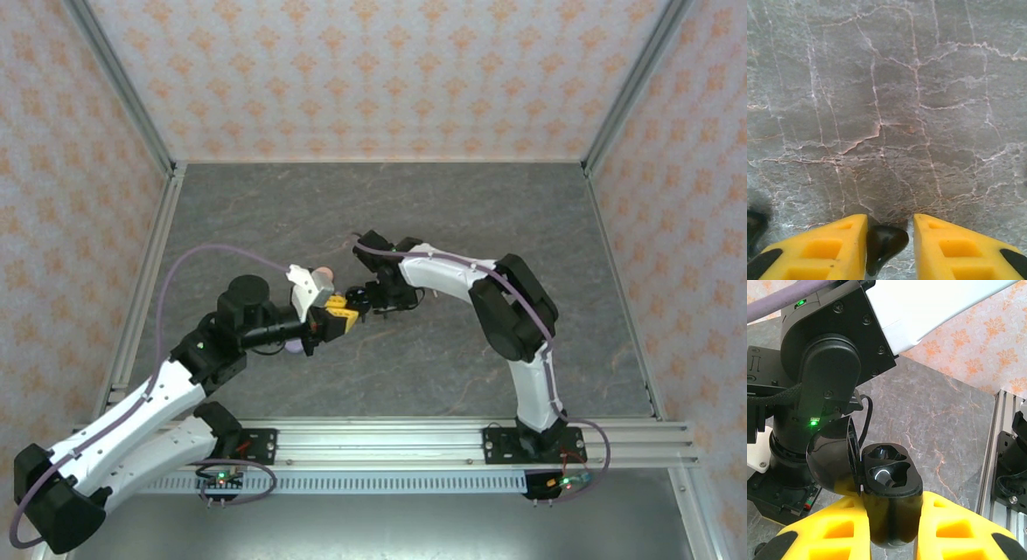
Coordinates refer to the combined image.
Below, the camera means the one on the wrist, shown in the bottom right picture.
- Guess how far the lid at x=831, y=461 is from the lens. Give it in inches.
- Its depth is about 2.7 inches.
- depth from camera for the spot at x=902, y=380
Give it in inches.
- About 24.3 inches.
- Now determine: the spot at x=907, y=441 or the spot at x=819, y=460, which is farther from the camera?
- The spot at x=907, y=441 is further away.
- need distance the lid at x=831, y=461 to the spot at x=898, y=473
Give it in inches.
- Roughly 1.1 inches in a straight line.
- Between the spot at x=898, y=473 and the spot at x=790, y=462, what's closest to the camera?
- The spot at x=898, y=473 is closer.
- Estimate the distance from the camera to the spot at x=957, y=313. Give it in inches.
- It's roughly 6.2 inches from the lens.
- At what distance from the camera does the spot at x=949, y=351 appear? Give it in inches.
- Somewhere near 27.8 inches.
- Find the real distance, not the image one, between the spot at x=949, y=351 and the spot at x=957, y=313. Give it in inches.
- roughly 23.0 inches
